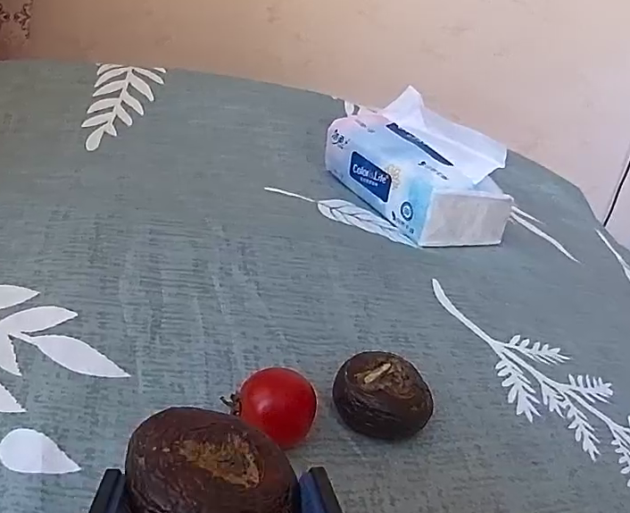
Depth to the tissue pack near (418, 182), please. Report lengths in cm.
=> 35.5 centimeters.
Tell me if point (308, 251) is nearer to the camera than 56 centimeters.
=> Yes.
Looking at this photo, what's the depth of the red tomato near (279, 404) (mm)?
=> 182 millimeters.
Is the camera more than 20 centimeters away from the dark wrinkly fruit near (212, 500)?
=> No.
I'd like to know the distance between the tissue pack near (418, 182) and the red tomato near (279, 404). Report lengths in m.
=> 0.214 meters.
